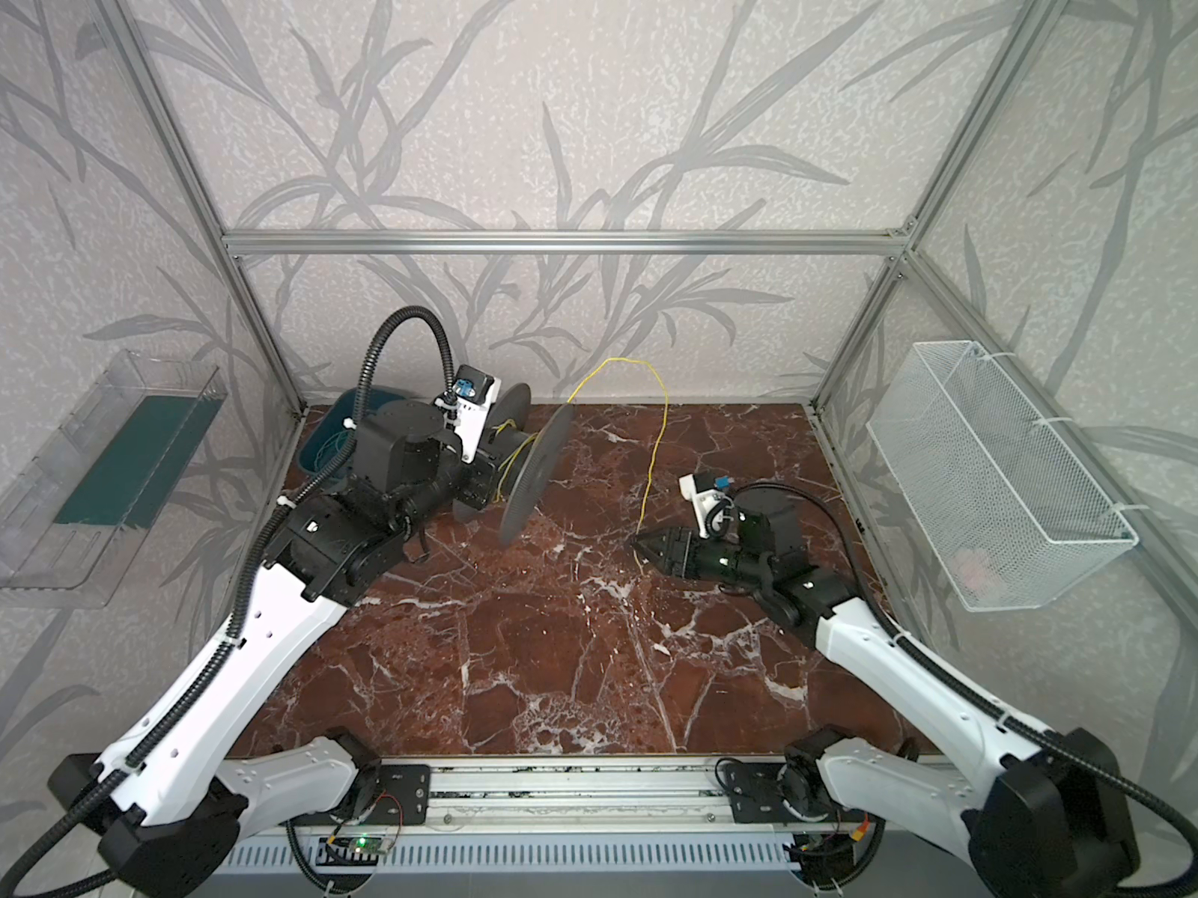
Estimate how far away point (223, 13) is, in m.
0.732
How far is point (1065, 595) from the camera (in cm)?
68.9
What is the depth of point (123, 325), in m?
0.766
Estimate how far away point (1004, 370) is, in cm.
76.0
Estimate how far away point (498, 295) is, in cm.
107.4
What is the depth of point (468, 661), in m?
0.875
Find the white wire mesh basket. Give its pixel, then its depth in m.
(1029, 530), 0.616 m
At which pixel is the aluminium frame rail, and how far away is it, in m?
(238, 245), 0.959 m
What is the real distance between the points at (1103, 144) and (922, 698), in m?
0.709
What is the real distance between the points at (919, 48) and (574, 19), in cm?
48.7
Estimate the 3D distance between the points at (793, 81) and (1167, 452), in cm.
65.5
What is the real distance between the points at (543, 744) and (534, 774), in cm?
3.9
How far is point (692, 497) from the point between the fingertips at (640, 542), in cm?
10.8
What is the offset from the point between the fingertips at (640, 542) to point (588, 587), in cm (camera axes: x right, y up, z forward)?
-6.0, -10.6, 15.8
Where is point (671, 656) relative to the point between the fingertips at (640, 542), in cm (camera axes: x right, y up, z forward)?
6.4, -19.6, 8.0
